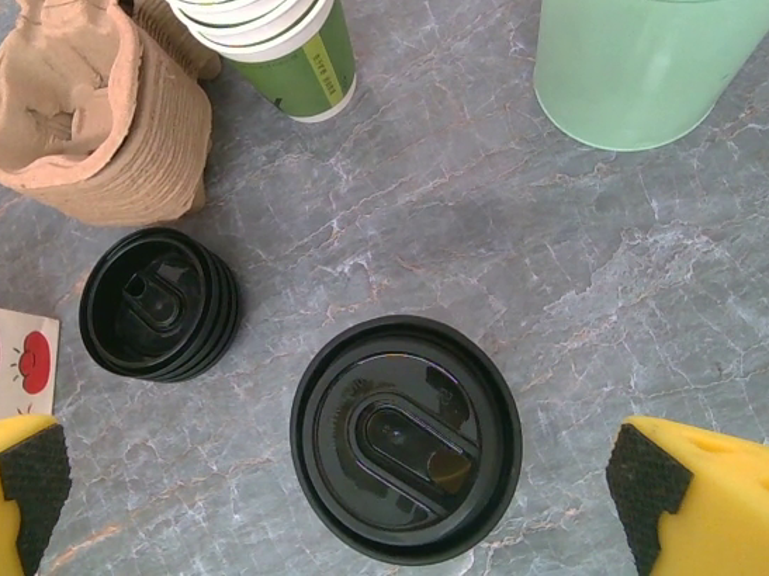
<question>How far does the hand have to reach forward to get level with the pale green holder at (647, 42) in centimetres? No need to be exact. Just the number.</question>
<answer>18</answer>
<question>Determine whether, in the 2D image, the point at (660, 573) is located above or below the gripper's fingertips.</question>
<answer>below</answer>
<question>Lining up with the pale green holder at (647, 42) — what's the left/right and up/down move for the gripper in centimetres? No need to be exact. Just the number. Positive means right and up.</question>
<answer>13, 4</answer>
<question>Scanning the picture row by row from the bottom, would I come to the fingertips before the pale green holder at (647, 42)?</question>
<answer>yes</answer>
